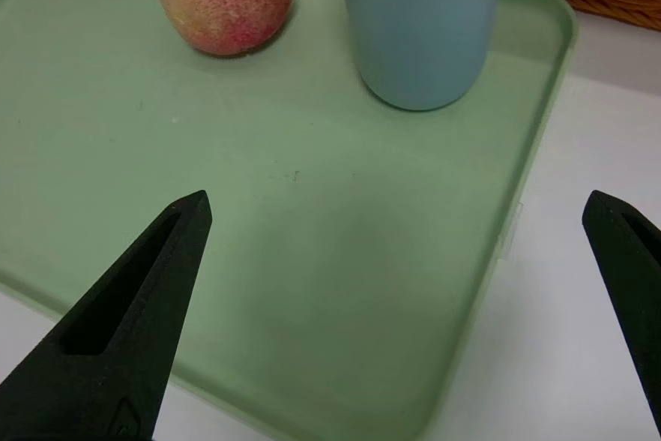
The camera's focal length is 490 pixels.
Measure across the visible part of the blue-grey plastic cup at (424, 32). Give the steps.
True size ~ 6.5 cm
Opposite edges: (351, 32), (491, 32)
Apparent size = 491 - 351 = 140 px
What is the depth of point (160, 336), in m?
0.087
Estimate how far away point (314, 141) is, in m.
0.263
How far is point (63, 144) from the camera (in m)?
0.284
